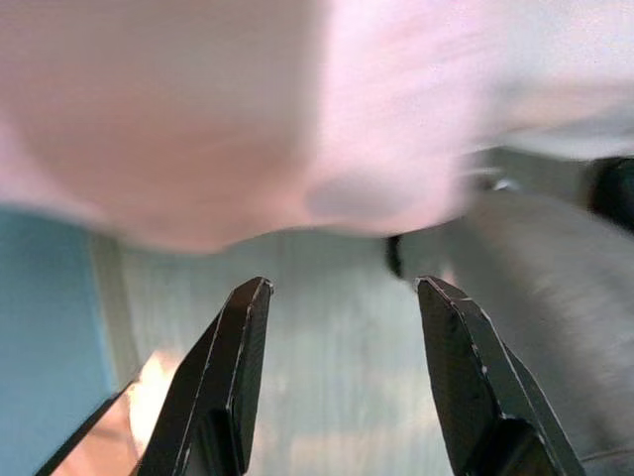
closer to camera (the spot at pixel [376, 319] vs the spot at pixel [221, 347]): the spot at pixel [221, 347]
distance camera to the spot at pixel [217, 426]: 67 mm
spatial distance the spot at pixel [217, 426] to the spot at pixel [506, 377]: 50 mm
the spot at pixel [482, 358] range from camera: 73 mm
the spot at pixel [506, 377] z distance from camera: 71 mm
